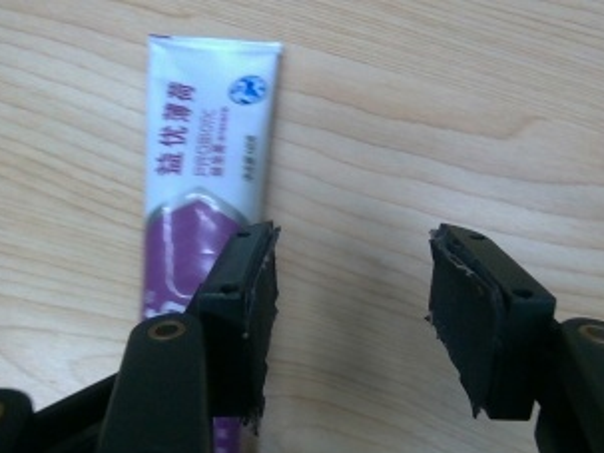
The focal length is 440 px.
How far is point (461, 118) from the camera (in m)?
0.156
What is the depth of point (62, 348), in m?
0.136
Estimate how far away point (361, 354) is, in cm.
13.6
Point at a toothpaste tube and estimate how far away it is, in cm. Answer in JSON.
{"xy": [212, 74], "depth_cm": 15.0}
